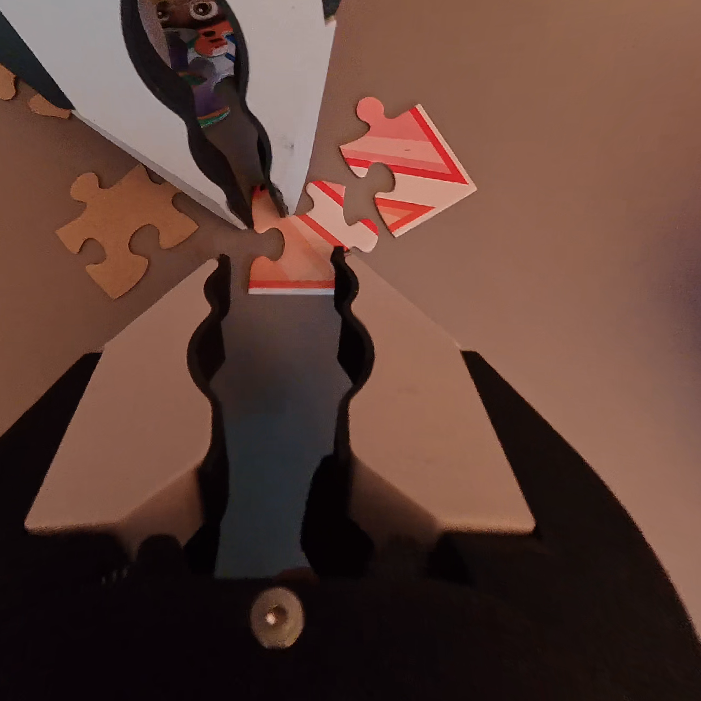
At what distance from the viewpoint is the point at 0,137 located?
0.14 meters

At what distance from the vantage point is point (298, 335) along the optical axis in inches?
6.03

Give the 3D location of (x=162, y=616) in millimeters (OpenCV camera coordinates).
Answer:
(-21, 28, 50)

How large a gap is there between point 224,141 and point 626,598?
157 millimetres

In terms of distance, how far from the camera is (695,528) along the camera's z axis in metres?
0.17

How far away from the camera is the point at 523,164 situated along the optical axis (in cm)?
16.5

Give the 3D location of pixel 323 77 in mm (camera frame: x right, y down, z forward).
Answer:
(-7, -67, 104)

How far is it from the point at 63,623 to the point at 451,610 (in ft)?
0.14

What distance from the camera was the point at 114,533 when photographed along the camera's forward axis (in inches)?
2.40

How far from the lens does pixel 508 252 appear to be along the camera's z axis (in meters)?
0.16

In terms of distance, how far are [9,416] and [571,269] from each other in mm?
196

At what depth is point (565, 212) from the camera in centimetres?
16.6

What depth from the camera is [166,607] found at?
2.00 inches

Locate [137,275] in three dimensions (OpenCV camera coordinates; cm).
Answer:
(-7.5, -2.7, 14.6)

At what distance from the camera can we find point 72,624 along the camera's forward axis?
48 millimetres
